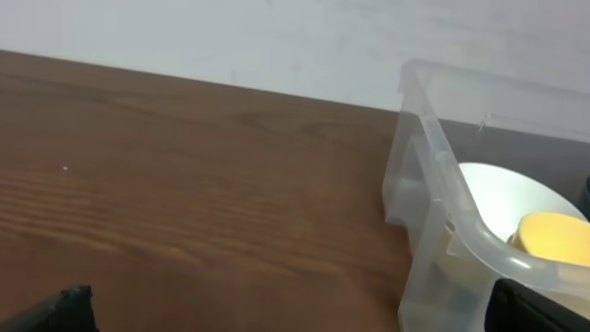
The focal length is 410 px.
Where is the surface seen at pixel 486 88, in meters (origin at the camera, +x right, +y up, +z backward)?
(0.188, 0.076, -0.406)

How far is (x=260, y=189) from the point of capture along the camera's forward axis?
41.2 centimetres

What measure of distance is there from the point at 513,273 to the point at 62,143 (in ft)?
1.375

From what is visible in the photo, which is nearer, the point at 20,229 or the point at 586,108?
the point at 20,229

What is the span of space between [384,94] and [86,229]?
0.453 meters

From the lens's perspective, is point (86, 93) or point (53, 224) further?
point (86, 93)

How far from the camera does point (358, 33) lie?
57.5 centimetres

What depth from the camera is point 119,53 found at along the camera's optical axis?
1.952 ft

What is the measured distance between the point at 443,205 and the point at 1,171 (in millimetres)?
379

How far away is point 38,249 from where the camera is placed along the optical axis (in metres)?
0.303

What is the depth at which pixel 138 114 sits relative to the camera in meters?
0.498

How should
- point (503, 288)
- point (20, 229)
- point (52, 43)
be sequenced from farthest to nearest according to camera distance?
point (52, 43)
point (20, 229)
point (503, 288)

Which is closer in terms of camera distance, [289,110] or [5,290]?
[5,290]

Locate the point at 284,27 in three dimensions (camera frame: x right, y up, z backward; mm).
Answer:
(-15, 194, -572)

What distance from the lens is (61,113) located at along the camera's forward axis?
0.470m

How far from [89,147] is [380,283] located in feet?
1.049

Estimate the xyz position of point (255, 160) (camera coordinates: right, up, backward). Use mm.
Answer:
(-45, 7, -457)

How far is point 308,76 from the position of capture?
0.610 m

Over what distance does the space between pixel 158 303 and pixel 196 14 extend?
0.419 meters

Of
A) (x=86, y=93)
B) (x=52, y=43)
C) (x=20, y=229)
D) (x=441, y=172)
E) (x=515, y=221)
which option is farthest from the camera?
(x=52, y=43)

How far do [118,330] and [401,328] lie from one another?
0.637ft

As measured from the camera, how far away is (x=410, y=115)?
347mm

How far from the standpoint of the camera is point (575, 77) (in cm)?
60.2
